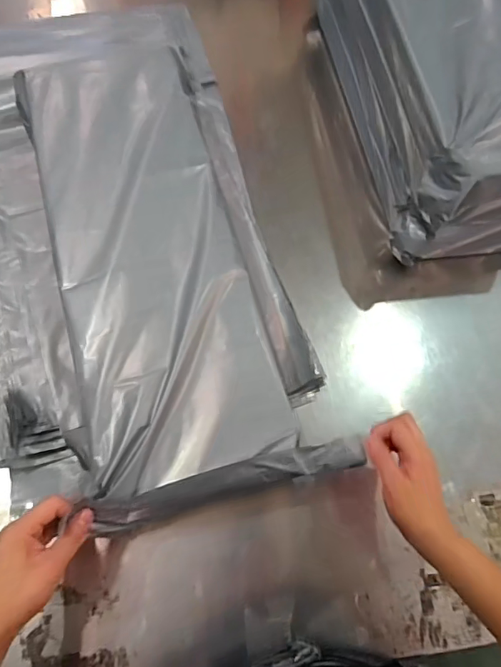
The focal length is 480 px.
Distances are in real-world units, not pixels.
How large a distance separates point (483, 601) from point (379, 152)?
1.946ft

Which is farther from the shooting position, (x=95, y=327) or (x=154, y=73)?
(x=154, y=73)

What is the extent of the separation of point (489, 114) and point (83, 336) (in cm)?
52.5

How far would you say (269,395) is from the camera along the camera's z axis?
52.6 cm

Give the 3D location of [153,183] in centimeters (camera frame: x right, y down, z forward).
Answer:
(-12.0, -18.6, 58.6)

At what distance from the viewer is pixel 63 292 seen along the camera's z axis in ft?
1.80

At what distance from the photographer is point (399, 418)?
0.52m

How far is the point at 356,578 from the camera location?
593mm

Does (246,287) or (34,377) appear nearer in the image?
(246,287)

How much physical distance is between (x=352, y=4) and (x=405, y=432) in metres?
0.67

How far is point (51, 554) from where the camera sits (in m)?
0.46

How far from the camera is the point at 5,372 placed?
61.7 centimetres

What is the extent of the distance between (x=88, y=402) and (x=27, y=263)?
10.68 inches

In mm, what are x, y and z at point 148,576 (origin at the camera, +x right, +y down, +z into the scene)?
(-112, 266, 565)

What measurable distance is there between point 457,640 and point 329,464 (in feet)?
0.87

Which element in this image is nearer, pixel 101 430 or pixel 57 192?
pixel 101 430

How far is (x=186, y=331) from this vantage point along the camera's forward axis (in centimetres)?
53.3

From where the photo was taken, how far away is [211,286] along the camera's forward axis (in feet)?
1.81

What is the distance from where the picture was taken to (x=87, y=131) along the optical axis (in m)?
0.63

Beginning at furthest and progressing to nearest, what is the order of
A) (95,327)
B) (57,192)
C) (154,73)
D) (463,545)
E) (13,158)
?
(13,158)
(154,73)
(57,192)
(95,327)
(463,545)

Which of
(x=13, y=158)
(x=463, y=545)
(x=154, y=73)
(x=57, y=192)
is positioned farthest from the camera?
(x=13, y=158)

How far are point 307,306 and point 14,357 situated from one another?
393 millimetres

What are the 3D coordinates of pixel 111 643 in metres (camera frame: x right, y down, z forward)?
(-0.145, 0.321, 0.543)
